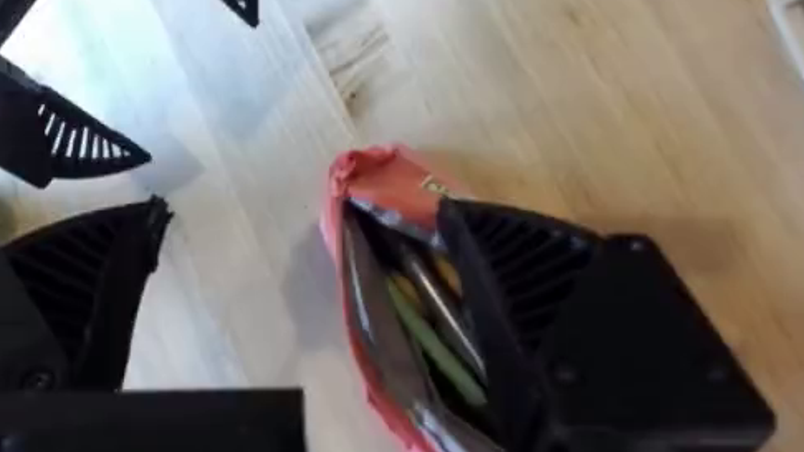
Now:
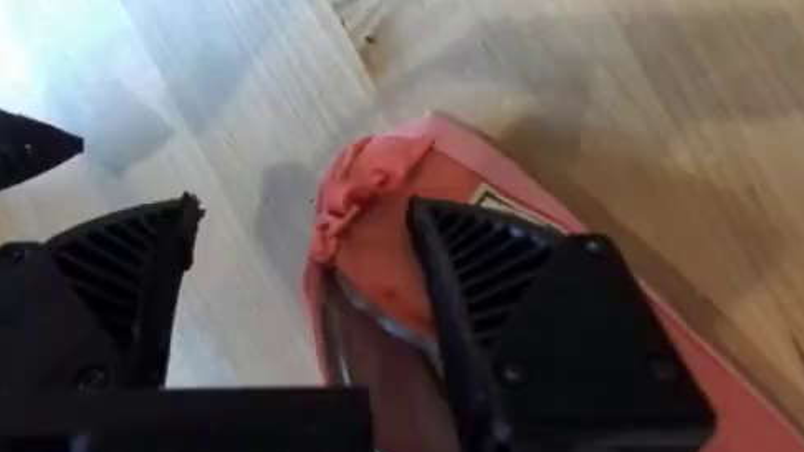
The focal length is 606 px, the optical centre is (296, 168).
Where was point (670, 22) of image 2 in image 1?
[536, 92]
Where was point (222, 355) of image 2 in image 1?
[227, 327]
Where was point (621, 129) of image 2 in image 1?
[510, 157]
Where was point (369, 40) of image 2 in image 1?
[352, 96]
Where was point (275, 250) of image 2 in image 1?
[276, 242]
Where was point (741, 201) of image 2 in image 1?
[583, 202]
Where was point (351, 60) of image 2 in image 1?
[339, 108]
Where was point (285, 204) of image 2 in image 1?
[286, 207]
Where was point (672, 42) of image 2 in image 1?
[538, 104]
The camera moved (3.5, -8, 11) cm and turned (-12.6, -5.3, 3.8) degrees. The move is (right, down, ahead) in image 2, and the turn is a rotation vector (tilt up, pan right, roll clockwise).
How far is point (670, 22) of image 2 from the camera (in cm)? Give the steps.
In image 1: (536, 92)
Lens distortion: small
Without the rotation = (536, 92) rotated by (12.6, 5.3, -3.8) degrees = (609, -76)
Shift in y = -76 - 22 = -98 px
Pixels from centre = -76 - 168 = -244 px
Depth = (focal length * move down - pixels from centre * move ahead) / shift = (606 * (-8) - (-244) * 11) / (-98) = (-4848 - (-2684)) / (-98) = -2164 / (-98) = 22.1 cm
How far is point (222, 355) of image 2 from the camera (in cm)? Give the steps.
In image 1: (227, 327)
Lens distortion: small
Without the rotation = (227, 327) rotated by (12.6, 5.3, -3.8) degrees = (291, 192)
Shift in y = 192 - 355 = -163 px
Pixels from centre = 192 - 168 = 24 px
Depth = (focal length * move down - pixels from centre * move ahead) / shift = (606 * (-8) - 24 * 11) / (-163) = (-4848 - 264) / (-163) = -5112 / (-163) = 31.4 cm
